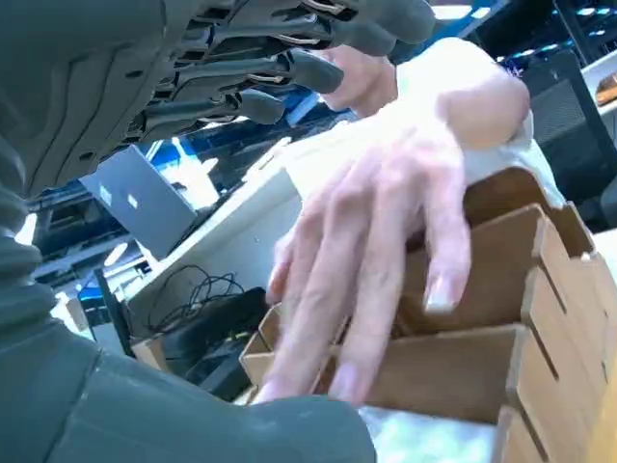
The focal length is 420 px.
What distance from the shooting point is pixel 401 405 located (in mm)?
186

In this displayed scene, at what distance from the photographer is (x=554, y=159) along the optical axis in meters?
0.980

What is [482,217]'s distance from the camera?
199 millimetres

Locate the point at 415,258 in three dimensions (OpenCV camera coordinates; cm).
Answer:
(5.5, 1.4, 21.0)

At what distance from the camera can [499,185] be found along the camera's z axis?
0.614 feet

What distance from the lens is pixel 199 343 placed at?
745 millimetres

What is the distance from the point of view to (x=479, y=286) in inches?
7.52

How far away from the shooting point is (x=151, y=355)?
3.018 ft

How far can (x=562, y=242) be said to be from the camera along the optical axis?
15.3 cm

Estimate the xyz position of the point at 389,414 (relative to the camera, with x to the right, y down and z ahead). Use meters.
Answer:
(0.039, 0.088, 0.196)

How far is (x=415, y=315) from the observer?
0.222 metres

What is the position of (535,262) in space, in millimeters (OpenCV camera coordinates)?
(81, 11, 142)
